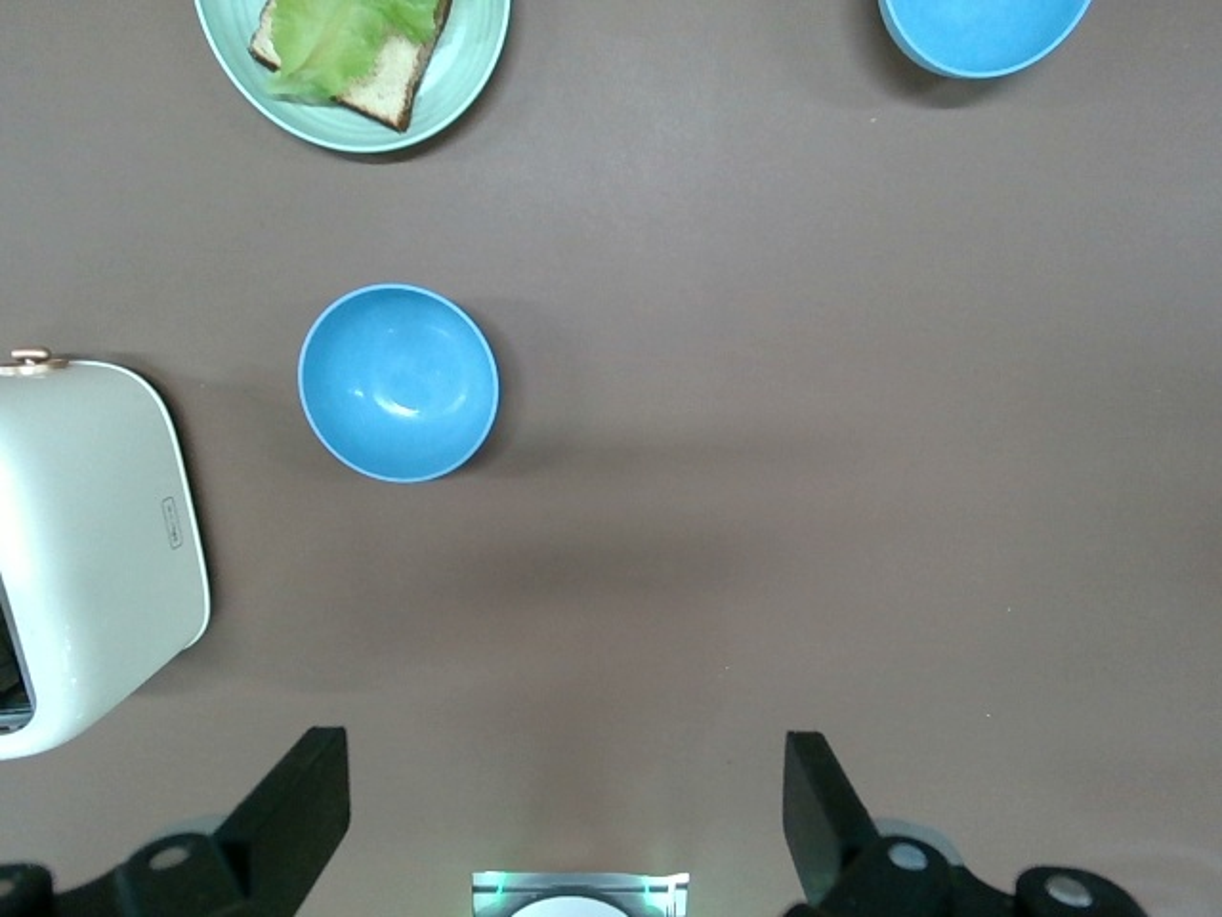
How wide is the blue bowl at (396, 371) from the gripper's point of view? (Unit: cm) 13.3 centimeters.
Estimate how far from the lens the blue bowl at (396, 371) is. (Unit: cm) 53.4 centimeters.
